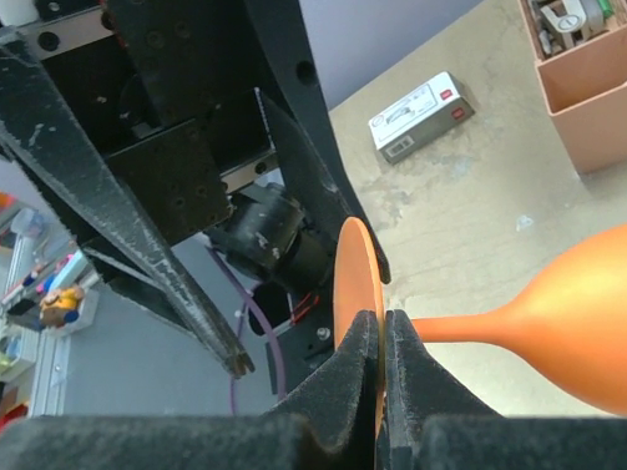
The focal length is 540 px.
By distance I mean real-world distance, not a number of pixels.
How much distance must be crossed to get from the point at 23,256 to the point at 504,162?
110.3 cm

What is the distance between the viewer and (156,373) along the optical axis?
0.722m

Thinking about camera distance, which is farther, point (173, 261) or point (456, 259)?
point (456, 259)

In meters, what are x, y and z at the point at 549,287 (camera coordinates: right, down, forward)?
(0.078, 0.017, 0.170)

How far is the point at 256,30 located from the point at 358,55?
593 millimetres

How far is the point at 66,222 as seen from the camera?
0.201 meters

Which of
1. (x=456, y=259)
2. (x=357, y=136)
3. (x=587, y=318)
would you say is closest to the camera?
(x=587, y=318)

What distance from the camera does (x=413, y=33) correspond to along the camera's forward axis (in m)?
0.731

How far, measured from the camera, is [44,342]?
96.2cm

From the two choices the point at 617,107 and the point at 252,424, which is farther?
the point at 617,107

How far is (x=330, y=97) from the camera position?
2.618 ft

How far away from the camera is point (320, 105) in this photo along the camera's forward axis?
0.201m

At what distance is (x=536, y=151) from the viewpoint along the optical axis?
520 millimetres

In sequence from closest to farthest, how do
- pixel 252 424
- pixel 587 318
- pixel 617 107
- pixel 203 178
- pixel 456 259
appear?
1. pixel 252 424
2. pixel 587 318
3. pixel 203 178
4. pixel 617 107
5. pixel 456 259

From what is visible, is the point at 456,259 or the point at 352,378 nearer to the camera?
the point at 352,378

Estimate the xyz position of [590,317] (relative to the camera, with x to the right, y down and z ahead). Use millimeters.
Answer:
(87, 26, 160)

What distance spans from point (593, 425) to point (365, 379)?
0.214 ft

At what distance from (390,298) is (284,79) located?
1.259ft

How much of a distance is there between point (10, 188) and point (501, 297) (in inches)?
34.61

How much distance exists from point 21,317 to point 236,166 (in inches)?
41.84

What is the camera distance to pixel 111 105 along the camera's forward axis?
0.202 metres

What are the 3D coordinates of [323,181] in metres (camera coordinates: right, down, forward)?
(0.004, -0.020, 0.204)

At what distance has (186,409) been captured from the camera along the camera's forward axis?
25.71 inches
